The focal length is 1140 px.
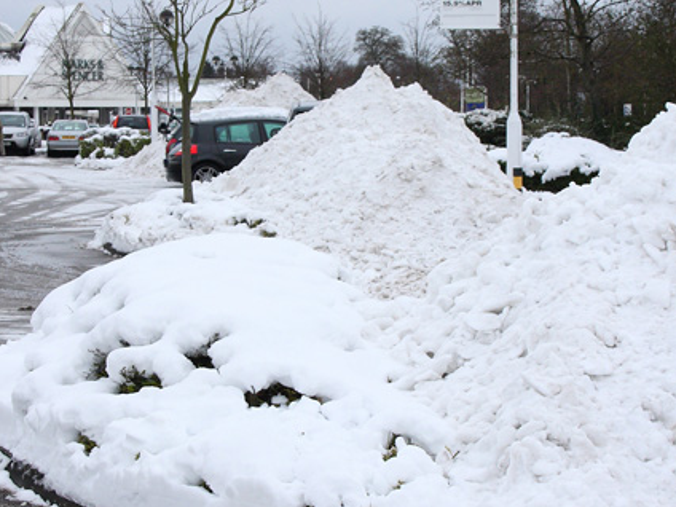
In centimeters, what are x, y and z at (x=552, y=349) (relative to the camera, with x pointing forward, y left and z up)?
(530, -99, -44)

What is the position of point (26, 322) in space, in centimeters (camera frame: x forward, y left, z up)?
(1083, 297, -66)

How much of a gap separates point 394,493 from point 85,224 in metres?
16.4

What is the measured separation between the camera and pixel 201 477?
5065 millimetres

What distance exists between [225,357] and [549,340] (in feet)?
5.42

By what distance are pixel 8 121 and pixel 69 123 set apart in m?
3.47

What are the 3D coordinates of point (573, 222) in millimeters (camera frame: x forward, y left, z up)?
(6458, -1318, 175)

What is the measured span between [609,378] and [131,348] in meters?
2.50

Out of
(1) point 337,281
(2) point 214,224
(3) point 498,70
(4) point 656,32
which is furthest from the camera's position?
(3) point 498,70

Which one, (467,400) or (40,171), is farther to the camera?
(40,171)

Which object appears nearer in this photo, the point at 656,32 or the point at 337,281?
the point at 337,281

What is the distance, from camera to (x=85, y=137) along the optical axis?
49.7 metres

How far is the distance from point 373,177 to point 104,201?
12.0 meters

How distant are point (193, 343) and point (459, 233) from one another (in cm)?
783

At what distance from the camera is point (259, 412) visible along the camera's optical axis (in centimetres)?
545

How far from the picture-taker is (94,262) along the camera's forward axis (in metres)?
15.4

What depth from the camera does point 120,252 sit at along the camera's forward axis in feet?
52.6

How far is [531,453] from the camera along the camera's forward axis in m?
4.74

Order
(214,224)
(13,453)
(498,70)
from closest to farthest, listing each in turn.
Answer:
(13,453) < (214,224) < (498,70)

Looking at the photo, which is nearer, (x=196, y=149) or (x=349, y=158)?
(x=349, y=158)

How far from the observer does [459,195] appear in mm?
14237

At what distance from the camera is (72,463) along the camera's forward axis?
5526 millimetres

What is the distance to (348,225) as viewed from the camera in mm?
13834
